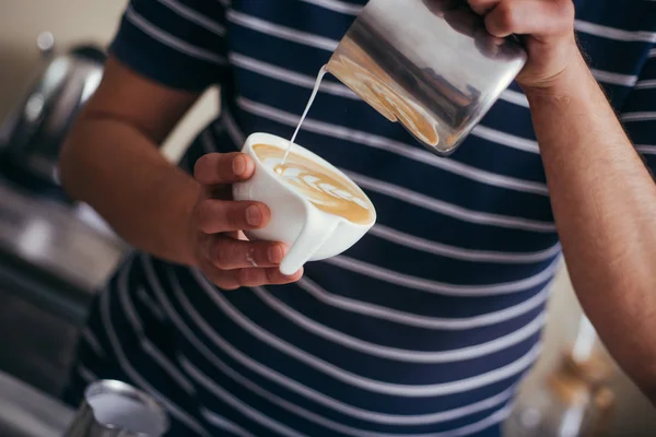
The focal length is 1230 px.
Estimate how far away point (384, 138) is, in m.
0.97
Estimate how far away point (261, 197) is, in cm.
76.8
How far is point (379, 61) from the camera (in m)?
0.76
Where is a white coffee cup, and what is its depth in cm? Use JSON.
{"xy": [296, 211], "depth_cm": 74.5}
